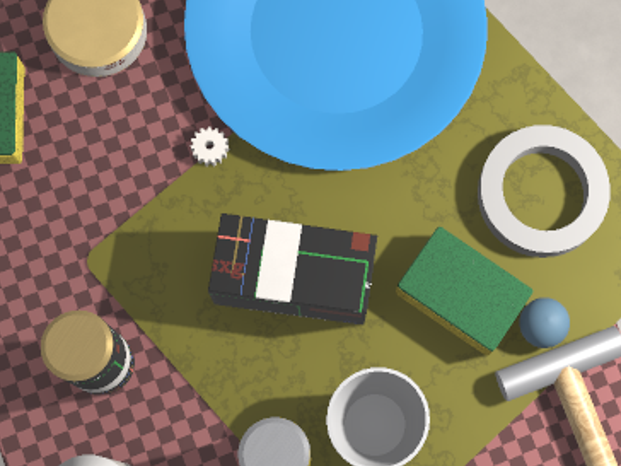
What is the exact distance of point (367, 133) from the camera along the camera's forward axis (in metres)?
1.20

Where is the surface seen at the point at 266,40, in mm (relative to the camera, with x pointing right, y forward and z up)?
(-39, 1229, 172)

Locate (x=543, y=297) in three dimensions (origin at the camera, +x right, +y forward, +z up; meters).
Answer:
(0.197, 1.158, -0.055)

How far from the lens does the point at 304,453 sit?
1.03 metres

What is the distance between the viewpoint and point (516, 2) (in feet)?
7.23

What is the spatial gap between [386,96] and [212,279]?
0.24 m

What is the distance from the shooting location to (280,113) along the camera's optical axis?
121.0 centimetres

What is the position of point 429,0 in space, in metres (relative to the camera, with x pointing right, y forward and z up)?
(0.106, 1.233, 0.210)

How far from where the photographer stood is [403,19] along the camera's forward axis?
1233mm

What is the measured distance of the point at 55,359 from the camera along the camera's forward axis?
1.04 meters

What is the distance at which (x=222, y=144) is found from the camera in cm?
120.1

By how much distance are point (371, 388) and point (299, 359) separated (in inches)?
2.76

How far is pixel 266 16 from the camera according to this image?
1.23 metres

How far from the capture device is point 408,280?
1150mm
